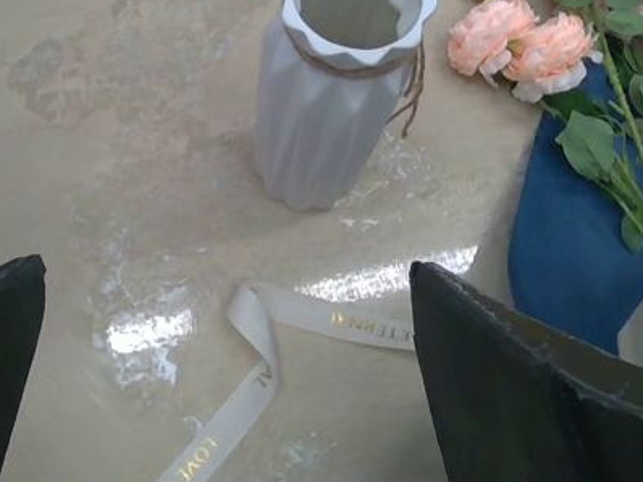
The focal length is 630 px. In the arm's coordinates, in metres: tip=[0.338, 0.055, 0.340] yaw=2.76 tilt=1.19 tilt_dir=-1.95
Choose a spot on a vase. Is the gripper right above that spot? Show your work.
Vase: at (343, 49)
Going straight down, the gripper lands at: (248, 355)
Gap right in the image ~ 0.044 m
Gap up in the image ~ 0.110 m
Image right, in the arm's axes = (cos(yaw), sin(yaw)) = (cos(2.76), sin(2.76)) = (-0.928, 0.372)
Image up, in the arm's axes = (-sin(yaw), cos(yaw)) = (-0.372, -0.928)
Move = gap right * image right + gap up * image up = 0.044 * (-0.928, 0.372) + 0.110 * (-0.372, -0.928) = (-0.082, -0.086) m
Goal = tip + move = (0.338, 0.055) + (-0.082, -0.086) = (0.256, -0.031) m
Distance to move = sqrt((-0.082)**2 + (-0.086)**2) = 0.119 m
Lined up (within 0.02 m)? 0.119 >= 0.02, so no
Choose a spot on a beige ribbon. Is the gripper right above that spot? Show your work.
Beige ribbon: at (257, 306)
Going straight down, the gripper lands at: (248, 355)
Gap right in the image ~ 0.007 m
Gap up in the image ~ 0.032 m
Image right, in the arm's axes = (cos(yaw), sin(yaw)) = (cos(2.76), sin(2.76)) = (-0.928, 0.372)
Image up, in the arm's axes = (-sin(yaw), cos(yaw)) = (-0.372, -0.928)
Move = gap right * image right + gap up * image up = 0.007 * (-0.928, 0.372) + 0.032 * (-0.372, -0.928) = (-0.018, -0.027) m
Goal = tip + move = (0.338, 0.055) + (-0.018, -0.027) = (0.320, 0.028) m
Distance to move = sqrt((-0.018)**2 + (-0.027)**2) = 0.032 m
Lined up (within 0.02 m)? 0.032 >= 0.02, so no
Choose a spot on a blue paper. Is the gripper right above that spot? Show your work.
Blue paper: at (574, 274)
Going straight down, the gripper lands at: (248, 355)
Gap right in the image ~ 0.248 m
Gap up in the image ~ 0.059 m
Image right, in the arm's axes = (cos(yaw), sin(yaw)) = (cos(2.76), sin(2.76)) = (-0.928, 0.372)
Image up, in the arm's axes = (-sin(yaw), cos(yaw)) = (-0.372, -0.928)
Move = gap right * image right + gap up * image up = 0.248 * (-0.928, 0.372) + 0.059 * (-0.372, -0.928) = (-0.252, 0.038) m
Goal = tip + move = (0.338, 0.055) + (-0.252, 0.038) = (0.086, 0.093) m
Distance to move = sqrt((-0.252)**2 + 0.038**2) = 0.255 m
Lined up (within 0.02 m)? 0.255 >= 0.02, so no
